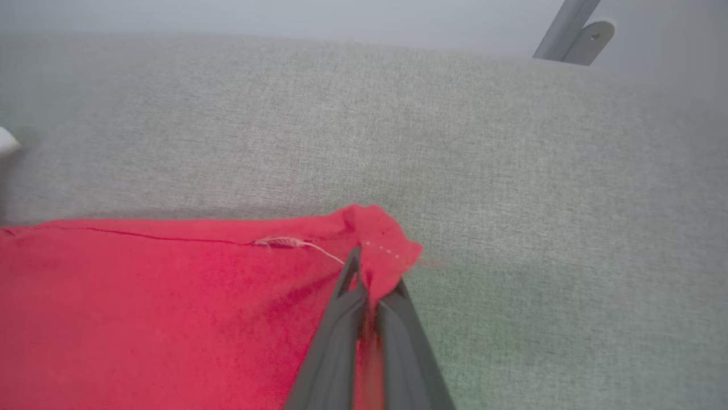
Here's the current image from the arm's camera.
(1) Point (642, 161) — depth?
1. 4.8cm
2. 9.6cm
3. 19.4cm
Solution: 3
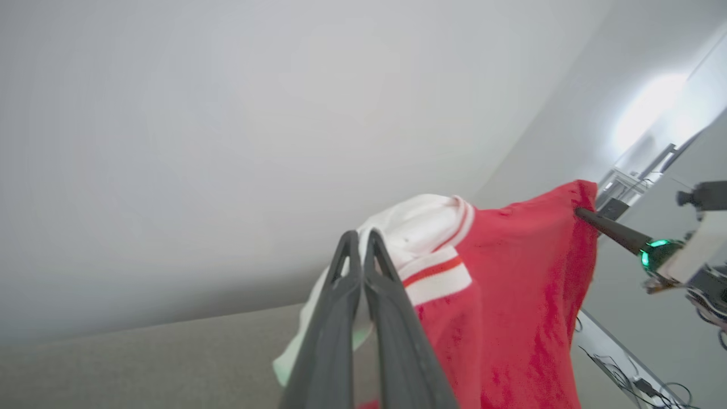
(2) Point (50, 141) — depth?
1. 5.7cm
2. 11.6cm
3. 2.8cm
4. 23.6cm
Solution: 4
